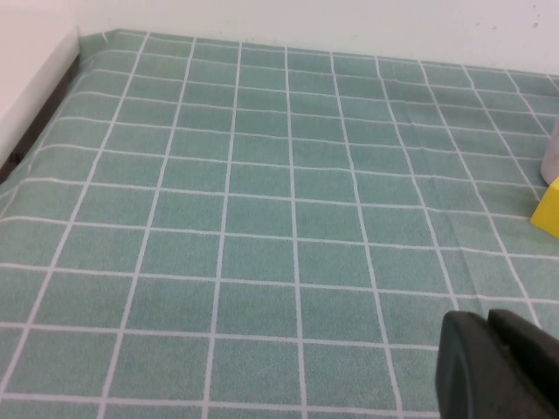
What's the range from the camera to the surface at (500, 397)?
A. 79 millimetres B. 137 millimetres
A
how far apart the surface at (33, 160) and the surface at (350, 33)
A. 664 millimetres B. 364 millimetres C. 1213 millimetres D. 199 millimetres
B
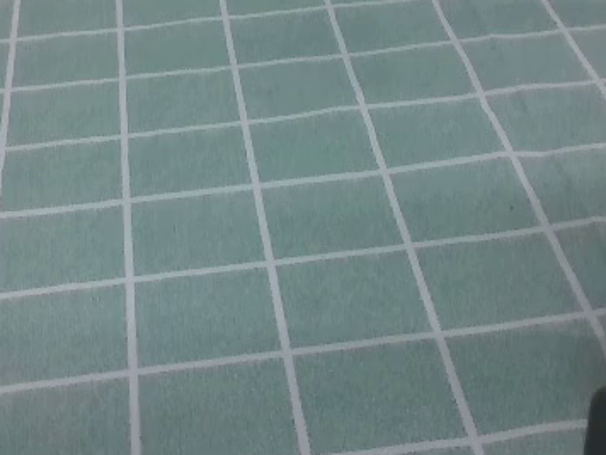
What's the range from the camera to the surface at (261, 77)?
A. 107 millimetres B. 52 millimetres C. 446 millimetres D. 218 millimetres
C
how far apart the surface at (261, 77) and the surface at (206, 287)
A. 71 millimetres B. 128 millimetres
B
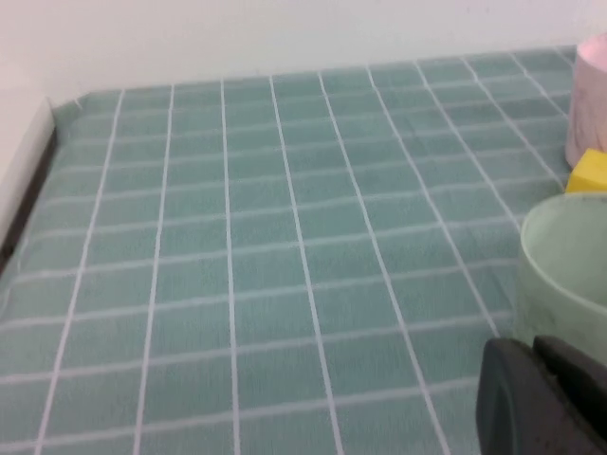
What's the range from the camera to the pink cup at (589, 100)?
A. 831 millimetres B. 394 millimetres
B
how far apart the pink cup at (589, 100) and the surface at (402, 134)
A. 69 millimetres B. 151 millimetres
B
